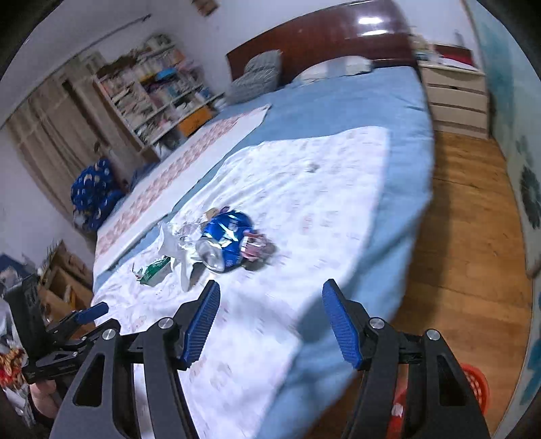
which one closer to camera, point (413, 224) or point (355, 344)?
point (355, 344)
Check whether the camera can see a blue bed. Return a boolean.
true
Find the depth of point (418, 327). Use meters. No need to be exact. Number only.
0.49
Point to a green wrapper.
(154, 270)
